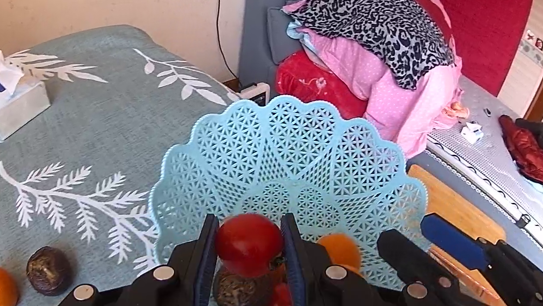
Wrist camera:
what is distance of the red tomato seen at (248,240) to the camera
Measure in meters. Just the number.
0.106
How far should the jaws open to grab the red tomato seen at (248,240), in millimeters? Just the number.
26
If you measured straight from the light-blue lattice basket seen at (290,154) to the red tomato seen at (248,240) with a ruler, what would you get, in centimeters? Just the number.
16.5
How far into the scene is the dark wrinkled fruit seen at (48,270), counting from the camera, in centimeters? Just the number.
14.4
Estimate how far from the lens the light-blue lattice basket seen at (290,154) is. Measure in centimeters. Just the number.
26.2
